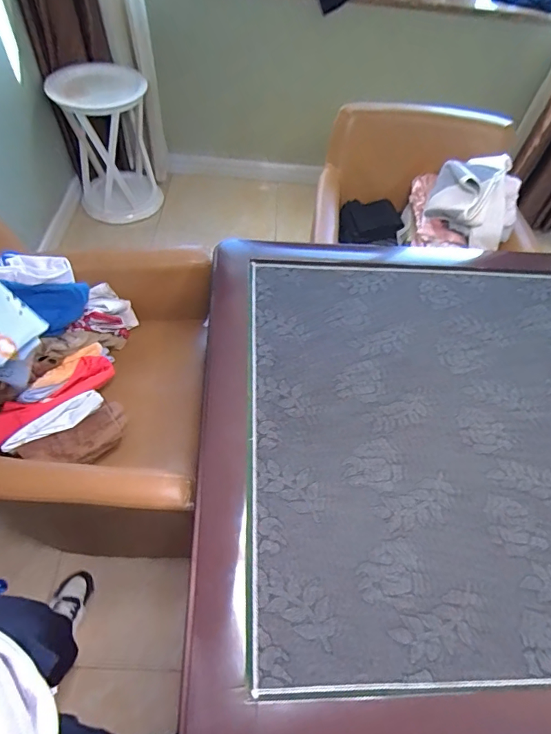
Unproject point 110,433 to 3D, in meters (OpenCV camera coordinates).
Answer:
(-0.357, 0.144, 0.937)

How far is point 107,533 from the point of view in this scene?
1.304 metres

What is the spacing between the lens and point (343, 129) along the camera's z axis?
138.3cm

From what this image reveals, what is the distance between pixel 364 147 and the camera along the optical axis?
1423 millimetres

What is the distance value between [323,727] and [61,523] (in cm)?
102.5

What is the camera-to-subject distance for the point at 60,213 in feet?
6.994

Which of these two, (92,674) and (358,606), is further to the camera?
(92,674)

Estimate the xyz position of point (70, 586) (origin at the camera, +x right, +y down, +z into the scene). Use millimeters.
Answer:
(-575, 618, 1216)

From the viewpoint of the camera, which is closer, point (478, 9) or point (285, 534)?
point (285, 534)

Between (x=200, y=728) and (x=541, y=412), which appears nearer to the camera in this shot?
(x=200, y=728)

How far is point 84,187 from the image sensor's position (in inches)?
80.85

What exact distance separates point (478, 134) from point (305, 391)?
113.3 centimetres

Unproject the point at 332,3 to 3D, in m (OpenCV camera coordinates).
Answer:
(0.241, -1.542, 1.835)

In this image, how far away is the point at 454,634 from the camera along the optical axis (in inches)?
23.58

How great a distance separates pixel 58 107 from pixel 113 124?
21.0 cm

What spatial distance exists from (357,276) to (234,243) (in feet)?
0.965

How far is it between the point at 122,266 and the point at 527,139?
6.728 feet

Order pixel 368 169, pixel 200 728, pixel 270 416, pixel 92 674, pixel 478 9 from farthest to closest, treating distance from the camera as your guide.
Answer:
pixel 478 9 → pixel 368 169 → pixel 92 674 → pixel 270 416 → pixel 200 728

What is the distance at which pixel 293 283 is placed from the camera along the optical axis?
963 millimetres

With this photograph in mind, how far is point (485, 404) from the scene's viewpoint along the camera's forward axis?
82.7cm

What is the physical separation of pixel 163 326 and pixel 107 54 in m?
1.705

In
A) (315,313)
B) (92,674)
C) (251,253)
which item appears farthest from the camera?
(92,674)

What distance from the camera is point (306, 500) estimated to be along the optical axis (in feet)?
2.276
